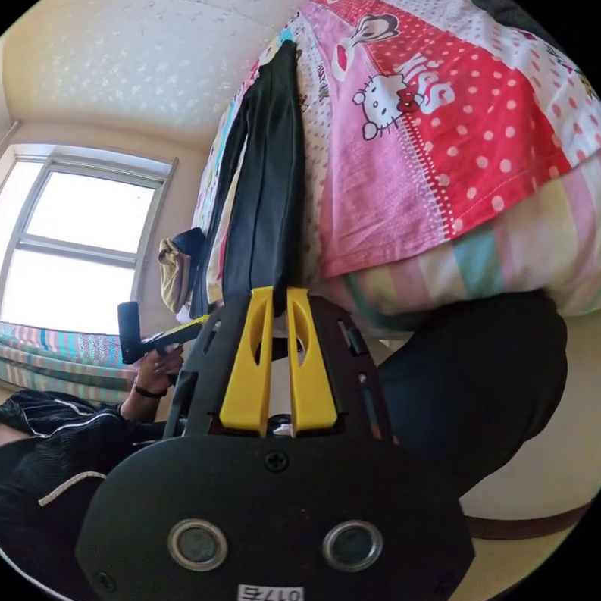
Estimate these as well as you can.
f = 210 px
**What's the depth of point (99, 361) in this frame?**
Depth: 105.0 centimetres.

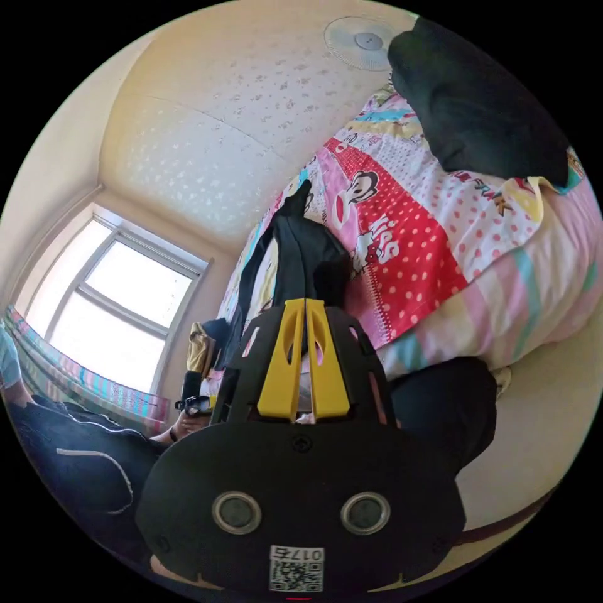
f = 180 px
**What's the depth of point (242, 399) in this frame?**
Depth: 6.1 centimetres.

